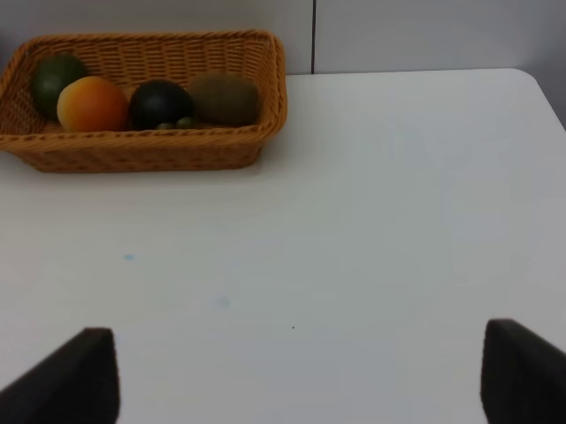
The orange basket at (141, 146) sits 49 cm from the camera.
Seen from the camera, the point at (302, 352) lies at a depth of 41 cm.
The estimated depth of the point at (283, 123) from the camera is 50 cm.
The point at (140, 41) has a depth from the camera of 61 cm.
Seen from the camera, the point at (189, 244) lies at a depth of 49 cm.
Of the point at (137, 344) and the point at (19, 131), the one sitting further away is the point at (19, 131).
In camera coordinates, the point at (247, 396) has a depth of 39 cm.
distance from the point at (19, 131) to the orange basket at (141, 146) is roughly 16 cm
